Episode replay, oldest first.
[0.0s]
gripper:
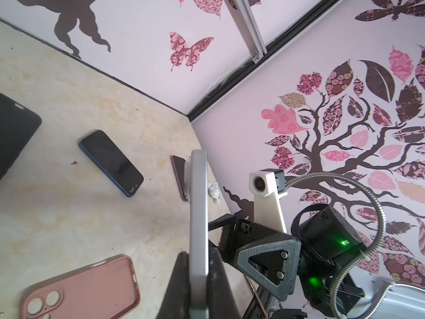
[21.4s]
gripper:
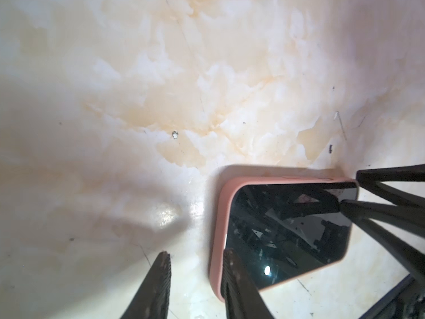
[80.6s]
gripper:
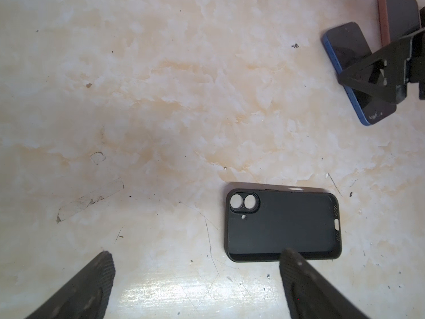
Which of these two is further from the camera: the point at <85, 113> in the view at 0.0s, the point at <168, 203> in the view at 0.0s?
That's the point at <168, 203> in the view at 0.0s.
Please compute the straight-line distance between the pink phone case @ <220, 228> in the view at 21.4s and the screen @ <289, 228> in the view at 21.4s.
Roughly 5.7 cm in a straight line.
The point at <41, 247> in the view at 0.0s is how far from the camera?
About 23.3 cm.
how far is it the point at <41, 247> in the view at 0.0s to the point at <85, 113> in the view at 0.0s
Just about 27.0 cm.
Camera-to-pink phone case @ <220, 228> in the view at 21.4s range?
11.5 cm, roughly.
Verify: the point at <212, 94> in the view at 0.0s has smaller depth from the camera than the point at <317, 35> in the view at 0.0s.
no
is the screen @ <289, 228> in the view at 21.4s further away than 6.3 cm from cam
yes
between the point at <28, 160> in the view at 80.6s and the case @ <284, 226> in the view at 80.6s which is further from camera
That would be the case @ <284, 226> in the view at 80.6s.
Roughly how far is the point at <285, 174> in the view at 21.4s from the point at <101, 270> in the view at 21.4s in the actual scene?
The distance is about 13.0 cm.
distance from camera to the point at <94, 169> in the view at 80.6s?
Estimated at 19.0 cm.
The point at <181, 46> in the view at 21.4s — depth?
Roughly 9.3 cm.
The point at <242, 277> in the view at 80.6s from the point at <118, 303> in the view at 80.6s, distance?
Best guess: 13.0 cm.
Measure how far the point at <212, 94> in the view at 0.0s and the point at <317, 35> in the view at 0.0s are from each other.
Just about 45.9 cm.
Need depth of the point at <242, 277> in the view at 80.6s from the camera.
I'd say 21.9 cm.
